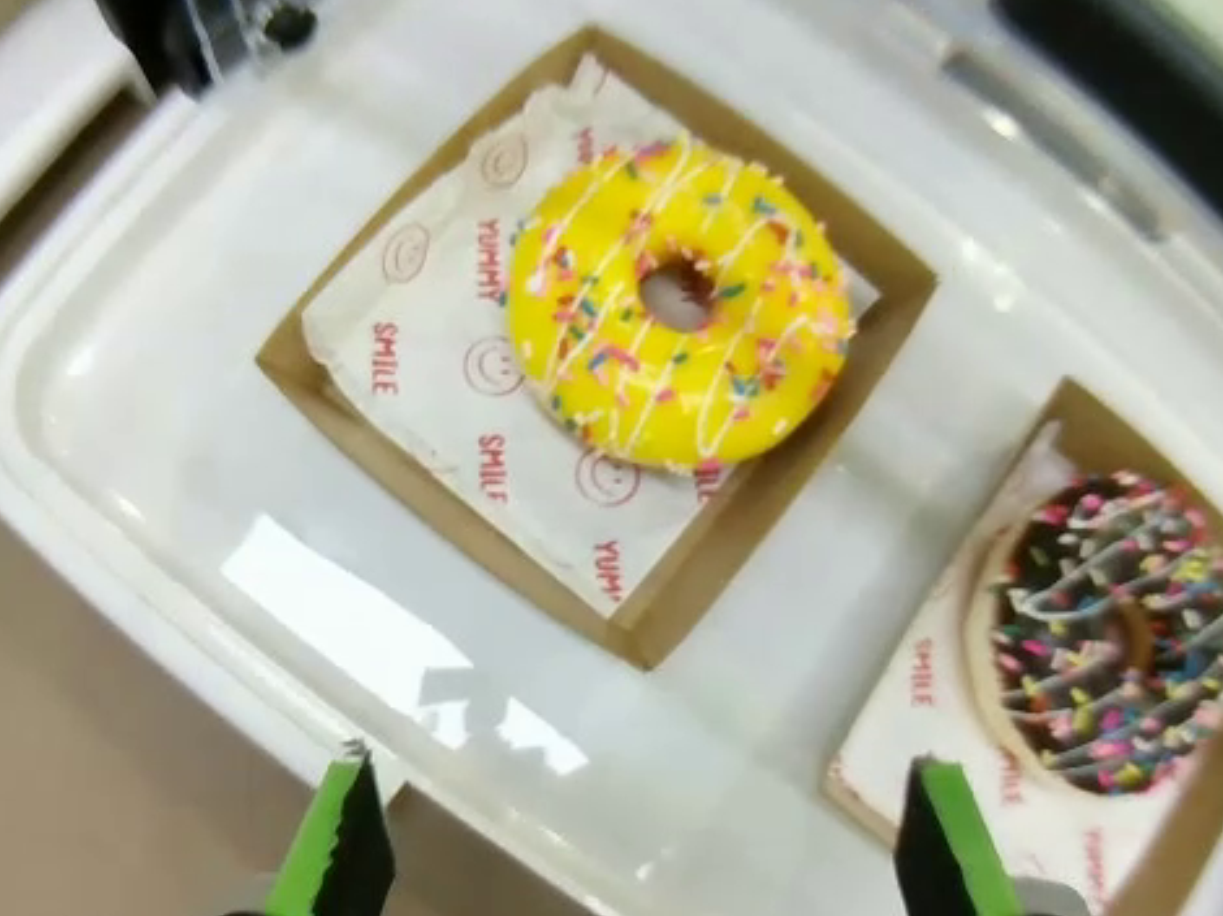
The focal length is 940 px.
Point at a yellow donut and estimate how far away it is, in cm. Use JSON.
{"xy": [654, 394], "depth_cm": 23.7}
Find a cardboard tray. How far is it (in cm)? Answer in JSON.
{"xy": [688, 579], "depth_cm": 25.3}
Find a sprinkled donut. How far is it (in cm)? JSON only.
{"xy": [1104, 636], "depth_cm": 23.5}
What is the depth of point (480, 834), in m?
0.251
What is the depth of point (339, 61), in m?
0.276
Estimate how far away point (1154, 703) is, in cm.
23.6
